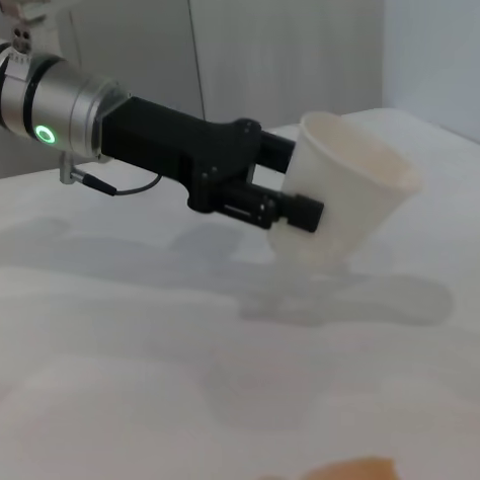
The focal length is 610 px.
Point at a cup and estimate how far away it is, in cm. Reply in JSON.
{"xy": [343, 166], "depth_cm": 33.7}
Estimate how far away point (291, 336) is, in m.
0.40
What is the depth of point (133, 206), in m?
0.60
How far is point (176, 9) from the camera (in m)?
1.80
